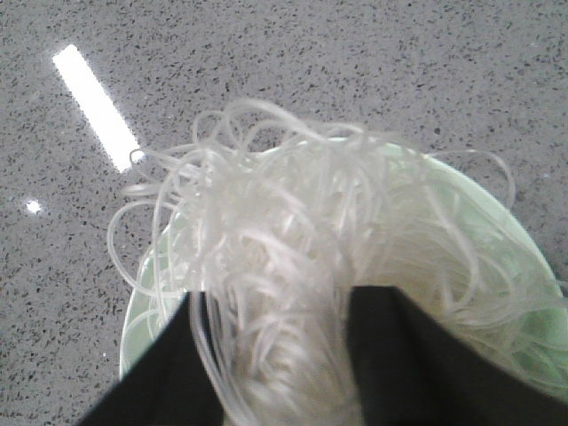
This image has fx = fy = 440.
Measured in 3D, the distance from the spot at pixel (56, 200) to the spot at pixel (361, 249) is 19.9 cm.
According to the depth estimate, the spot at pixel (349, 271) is 12.1 cm from the camera.
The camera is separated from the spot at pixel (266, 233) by 12.0 cm.
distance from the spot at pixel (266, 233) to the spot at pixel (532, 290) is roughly 11.3 cm
